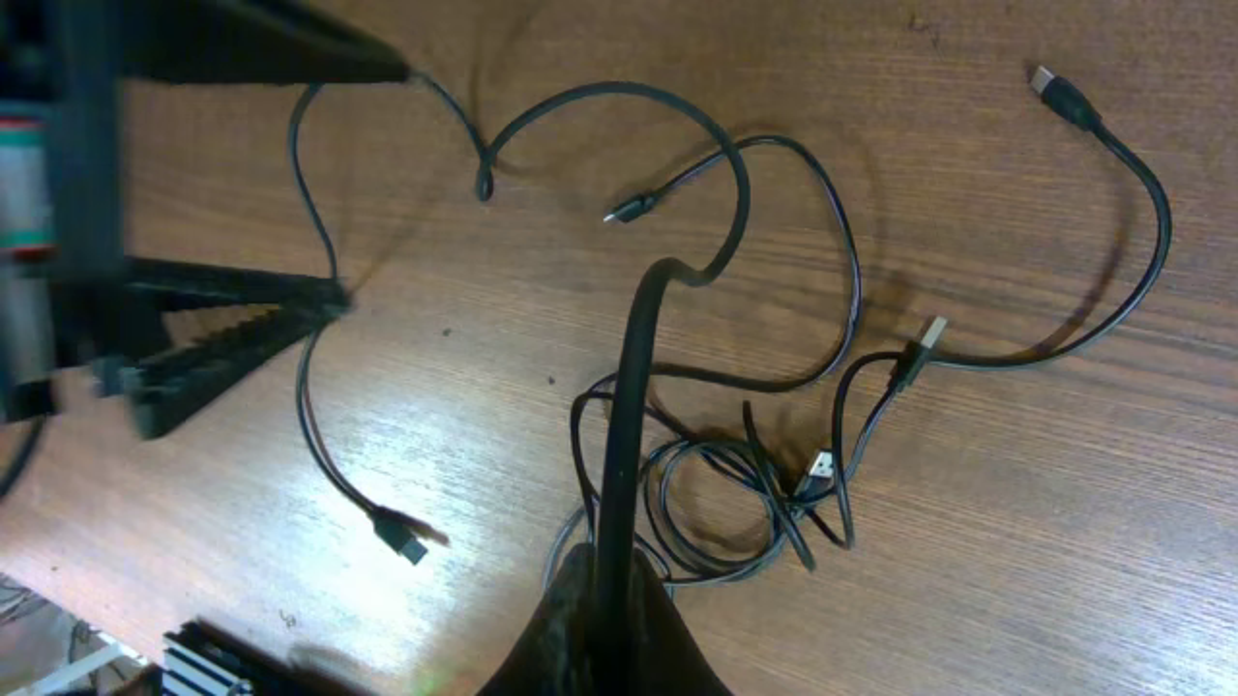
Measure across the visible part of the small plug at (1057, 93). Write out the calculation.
True size ~ 2.9 cm
Edges: (1034, 75), (1097, 125)
Size in pixels = sqrt((1097 - 1034)**2 + (125 - 75)**2) = 80 px
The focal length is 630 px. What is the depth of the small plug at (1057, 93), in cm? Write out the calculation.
Depth = focal length * true size / size in pixels = 630 * 2.9 / 80 = 22.8 cm
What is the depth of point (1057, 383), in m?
0.241
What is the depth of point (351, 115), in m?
0.361
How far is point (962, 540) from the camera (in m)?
0.263
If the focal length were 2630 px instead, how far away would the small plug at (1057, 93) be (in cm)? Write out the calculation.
Depth = focal length * true size / size in pixels = 2630 * 2.9 / 80 = 95.3 cm
